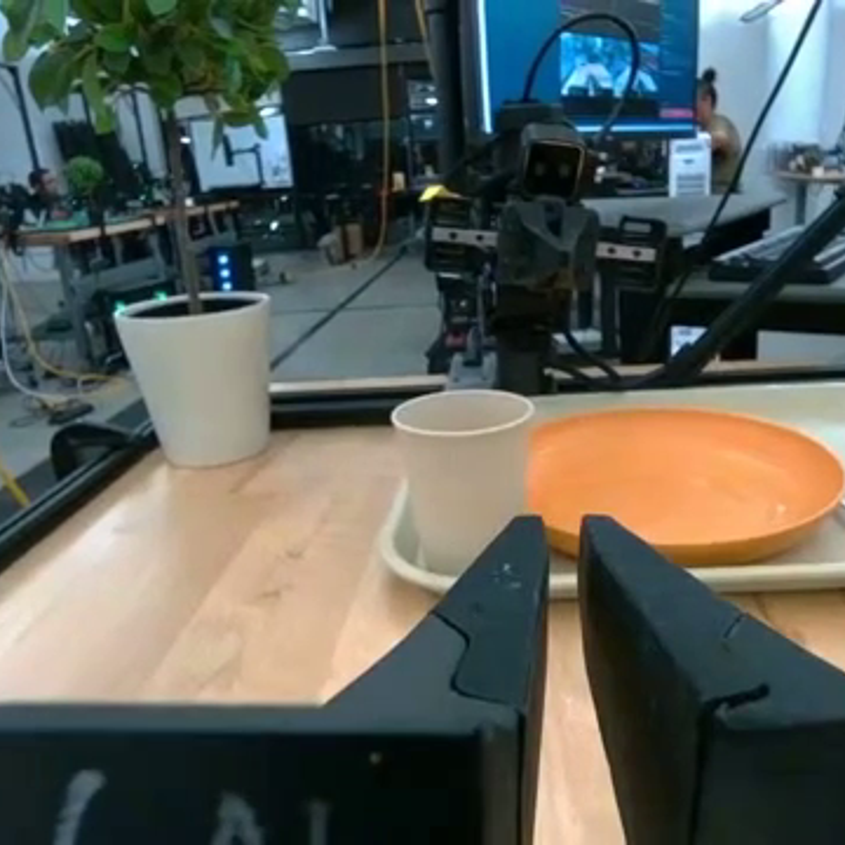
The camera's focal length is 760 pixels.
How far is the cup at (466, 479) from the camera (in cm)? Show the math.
Actual span ≈ 6.8 cm
Edges: (409, 491), (526, 468)
Apparent span = √((526 - 409)² + (491 - 468)²) = 119 px
Depth = focal length · actual span / apparent span = 760 · 6.8 / 119 = 43.4 cm
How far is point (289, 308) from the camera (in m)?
4.945
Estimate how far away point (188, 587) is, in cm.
47.9
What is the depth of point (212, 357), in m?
0.639
